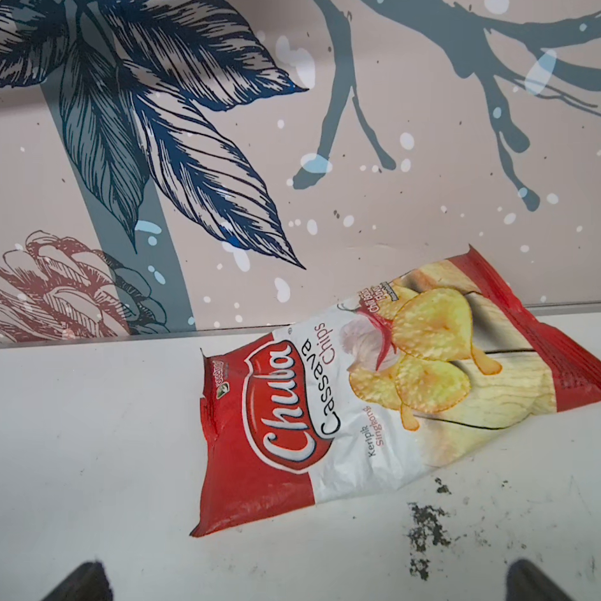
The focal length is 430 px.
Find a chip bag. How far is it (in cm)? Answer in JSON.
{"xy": [373, 391], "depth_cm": 29.8}
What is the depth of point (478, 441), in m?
0.28
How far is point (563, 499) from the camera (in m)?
0.27
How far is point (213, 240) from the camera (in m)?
0.47
